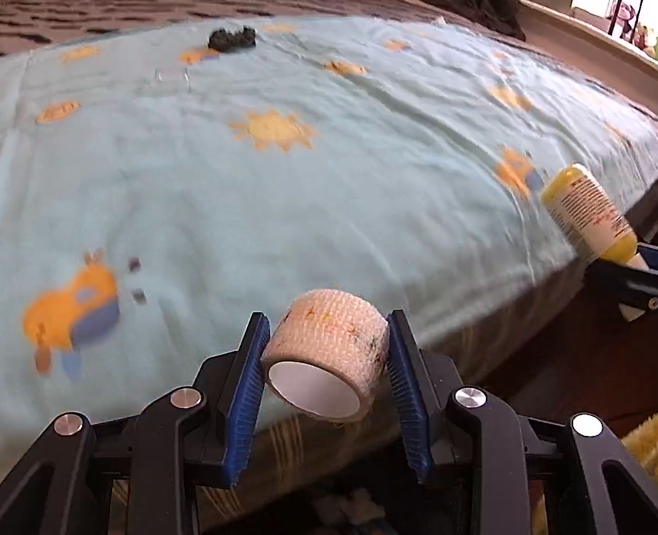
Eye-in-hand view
does the camera sit more than 10 centimetres from the spot at (107, 97)
Reply YES or NO. Answer: YES
depth check: the spot at (595, 377) vs the spot at (517, 300), which is farther Answer: spot at (595, 377)
Quick one: depth of the spot at (449, 85)? (in cm) Answer: 37
If I'm looking through this camera, how far away is the spot at (593, 0)? (in cm) Answer: 118
